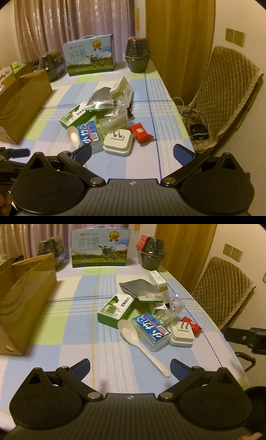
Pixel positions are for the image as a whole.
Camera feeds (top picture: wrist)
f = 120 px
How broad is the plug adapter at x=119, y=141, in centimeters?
I'd estimate 6.7cm.
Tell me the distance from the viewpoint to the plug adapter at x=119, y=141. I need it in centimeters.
27.7cm.
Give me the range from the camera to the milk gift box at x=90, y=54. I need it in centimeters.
About 57.1cm.
